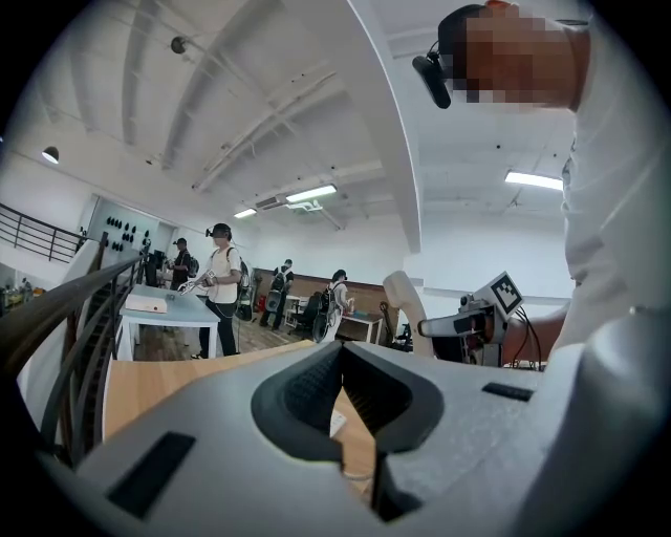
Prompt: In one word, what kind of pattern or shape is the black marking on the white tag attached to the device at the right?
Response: Square

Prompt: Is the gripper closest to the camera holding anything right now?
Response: No, nothing visible

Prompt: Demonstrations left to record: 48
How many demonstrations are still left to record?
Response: 48 demonstrations

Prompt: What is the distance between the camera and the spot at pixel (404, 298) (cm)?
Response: 22 cm

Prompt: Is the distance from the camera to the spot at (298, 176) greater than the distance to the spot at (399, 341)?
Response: yes

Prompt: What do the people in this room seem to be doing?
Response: They seem to be using head-worn gear and hand-held devices at separate tables, perhaps to record demonstrations.

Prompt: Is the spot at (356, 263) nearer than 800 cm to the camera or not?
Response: yes

